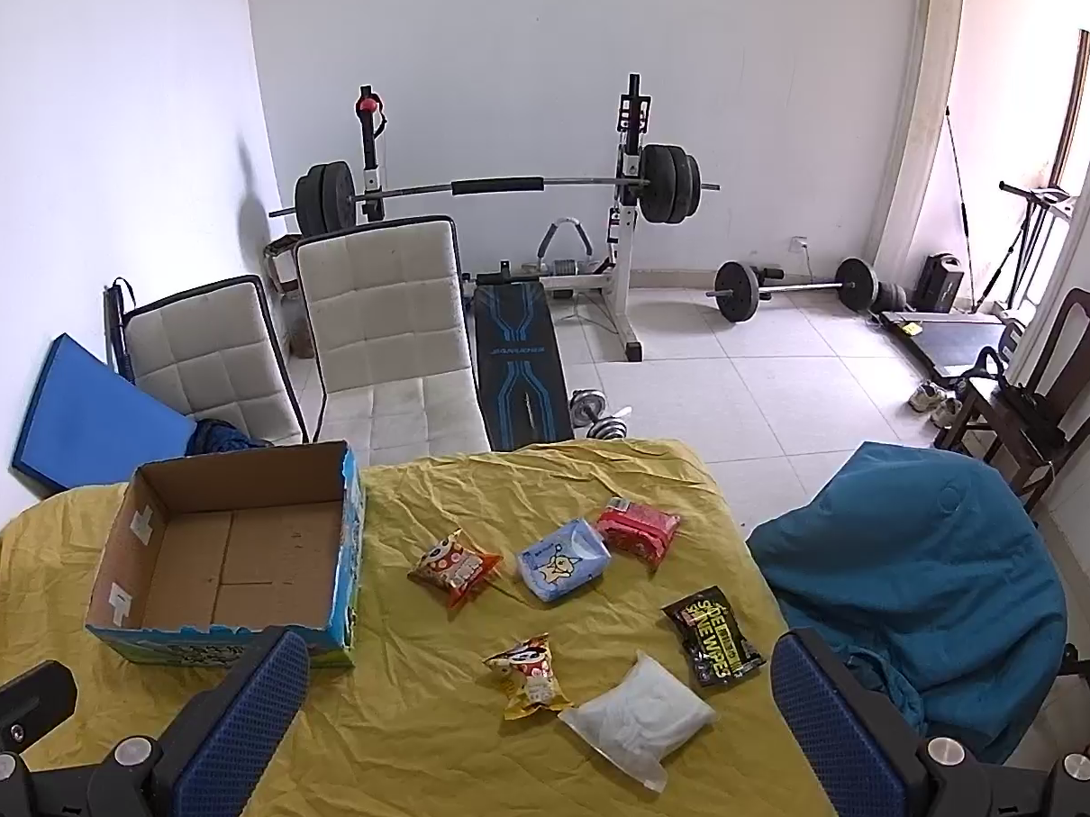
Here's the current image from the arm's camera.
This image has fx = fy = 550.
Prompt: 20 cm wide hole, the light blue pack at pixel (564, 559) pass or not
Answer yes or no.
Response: Yes.

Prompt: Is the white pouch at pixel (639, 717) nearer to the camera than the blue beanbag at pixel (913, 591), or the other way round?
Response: white pouch

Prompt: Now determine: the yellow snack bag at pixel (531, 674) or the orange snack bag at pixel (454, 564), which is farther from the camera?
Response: orange snack bag

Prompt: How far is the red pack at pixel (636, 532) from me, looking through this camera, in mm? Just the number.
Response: 643

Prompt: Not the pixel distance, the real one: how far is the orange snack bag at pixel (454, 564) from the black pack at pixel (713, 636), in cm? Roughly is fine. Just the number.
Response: 30

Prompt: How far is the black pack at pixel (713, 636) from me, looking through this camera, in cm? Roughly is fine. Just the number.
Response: 56

